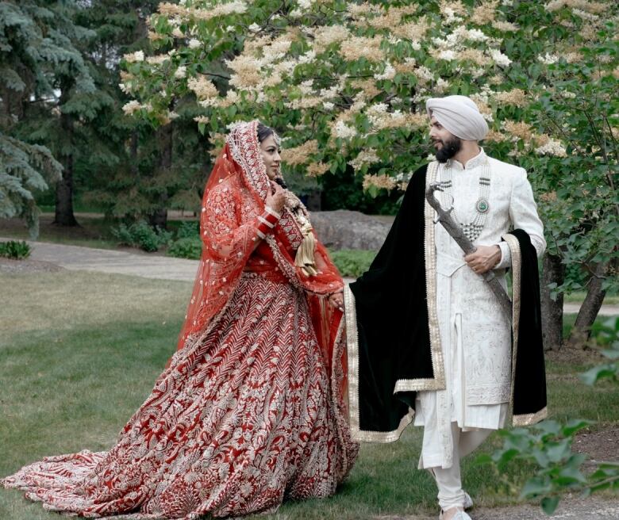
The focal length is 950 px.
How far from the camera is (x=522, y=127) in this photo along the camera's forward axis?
21.7 feet

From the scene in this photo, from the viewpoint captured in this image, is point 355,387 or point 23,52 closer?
point 355,387

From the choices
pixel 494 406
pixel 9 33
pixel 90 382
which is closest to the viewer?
pixel 494 406

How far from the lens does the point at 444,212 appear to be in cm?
409

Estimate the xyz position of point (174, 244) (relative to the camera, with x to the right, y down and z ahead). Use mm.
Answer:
(-2999, -345, 21281)

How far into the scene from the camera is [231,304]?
16.0ft

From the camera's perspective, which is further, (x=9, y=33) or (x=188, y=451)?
(x=9, y=33)

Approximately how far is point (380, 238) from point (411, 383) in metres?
15.2

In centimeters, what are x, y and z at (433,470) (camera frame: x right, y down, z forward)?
(57, 96, 436)

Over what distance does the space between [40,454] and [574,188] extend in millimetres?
3702

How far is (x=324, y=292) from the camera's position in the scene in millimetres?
4883

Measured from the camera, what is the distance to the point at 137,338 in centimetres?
1053

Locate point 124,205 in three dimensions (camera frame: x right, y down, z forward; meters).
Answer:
(-4.35, -1.27, 22.39)

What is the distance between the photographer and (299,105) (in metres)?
7.63

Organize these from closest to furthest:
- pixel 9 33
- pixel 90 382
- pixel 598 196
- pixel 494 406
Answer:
pixel 494 406
pixel 598 196
pixel 90 382
pixel 9 33

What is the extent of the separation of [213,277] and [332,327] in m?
0.71

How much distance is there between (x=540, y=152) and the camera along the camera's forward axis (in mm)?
6727

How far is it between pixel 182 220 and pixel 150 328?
1790 centimetres

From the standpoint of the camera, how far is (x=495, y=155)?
286 inches

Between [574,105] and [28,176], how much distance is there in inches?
480

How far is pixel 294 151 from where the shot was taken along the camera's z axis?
7.96 m

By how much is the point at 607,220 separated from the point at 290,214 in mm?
1910

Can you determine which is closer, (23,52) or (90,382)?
(90,382)
